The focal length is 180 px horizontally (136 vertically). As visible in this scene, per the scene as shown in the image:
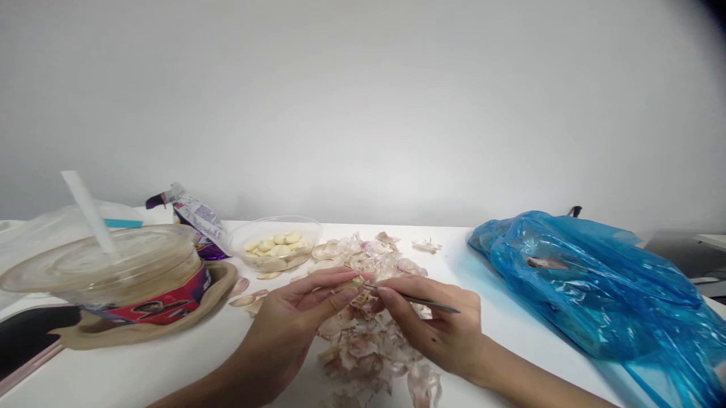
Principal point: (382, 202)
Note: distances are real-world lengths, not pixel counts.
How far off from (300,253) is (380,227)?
0.217 metres

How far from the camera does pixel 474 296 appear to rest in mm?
145

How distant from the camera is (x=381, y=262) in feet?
1.004

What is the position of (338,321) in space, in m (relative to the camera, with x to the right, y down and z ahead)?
(-0.053, 0.190, 0.216)

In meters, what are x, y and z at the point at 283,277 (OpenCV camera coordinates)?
(-0.152, 0.153, 0.277)

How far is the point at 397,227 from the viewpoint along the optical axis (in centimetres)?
47.2

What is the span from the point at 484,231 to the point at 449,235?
0.090 m

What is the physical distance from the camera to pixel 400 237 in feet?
1.372

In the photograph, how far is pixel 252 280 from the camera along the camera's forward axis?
0.268 metres

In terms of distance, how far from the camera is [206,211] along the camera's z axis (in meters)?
0.312

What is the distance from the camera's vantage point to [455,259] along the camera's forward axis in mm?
367

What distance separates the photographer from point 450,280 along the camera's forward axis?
1.017 feet

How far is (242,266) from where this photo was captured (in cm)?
28.8

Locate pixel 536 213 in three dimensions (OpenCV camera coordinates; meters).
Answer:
(0.333, 0.031, 0.387)
